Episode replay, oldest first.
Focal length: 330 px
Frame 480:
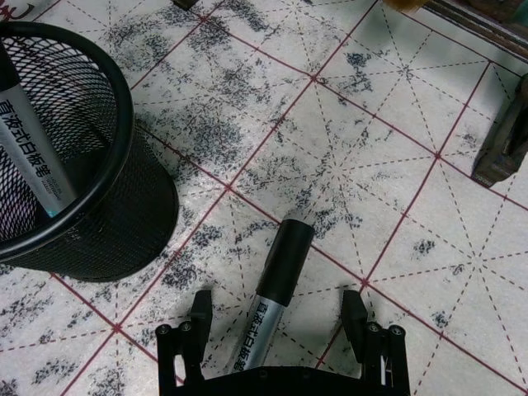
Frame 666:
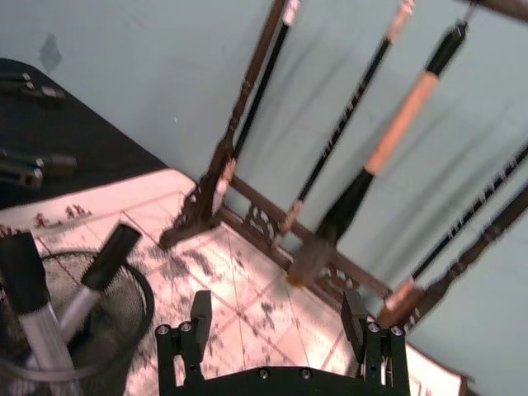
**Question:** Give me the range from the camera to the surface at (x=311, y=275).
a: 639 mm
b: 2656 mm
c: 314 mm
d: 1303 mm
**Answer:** c

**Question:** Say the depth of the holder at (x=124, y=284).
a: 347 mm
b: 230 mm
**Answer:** b

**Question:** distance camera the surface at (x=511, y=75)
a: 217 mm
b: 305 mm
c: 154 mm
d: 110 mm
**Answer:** b

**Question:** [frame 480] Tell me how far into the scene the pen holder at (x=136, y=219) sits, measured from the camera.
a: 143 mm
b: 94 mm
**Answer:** a

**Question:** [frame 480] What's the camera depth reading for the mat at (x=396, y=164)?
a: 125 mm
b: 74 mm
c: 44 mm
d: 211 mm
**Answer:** d

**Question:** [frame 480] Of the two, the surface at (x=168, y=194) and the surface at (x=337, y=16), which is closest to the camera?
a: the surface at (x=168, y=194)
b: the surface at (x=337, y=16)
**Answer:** a

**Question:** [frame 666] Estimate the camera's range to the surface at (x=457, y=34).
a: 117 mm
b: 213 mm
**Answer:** b

